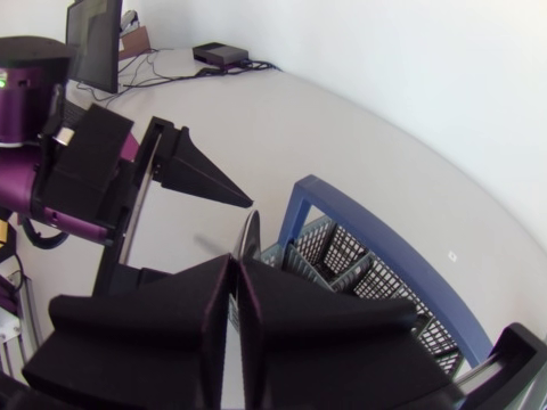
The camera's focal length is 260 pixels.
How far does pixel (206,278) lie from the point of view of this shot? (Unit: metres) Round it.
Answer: Around 0.07 m.
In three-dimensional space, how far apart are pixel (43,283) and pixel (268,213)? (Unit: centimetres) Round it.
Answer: It comes to 41 cm.
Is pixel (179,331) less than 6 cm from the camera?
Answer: yes
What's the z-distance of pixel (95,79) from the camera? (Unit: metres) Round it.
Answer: Somewhere near 0.64 m.
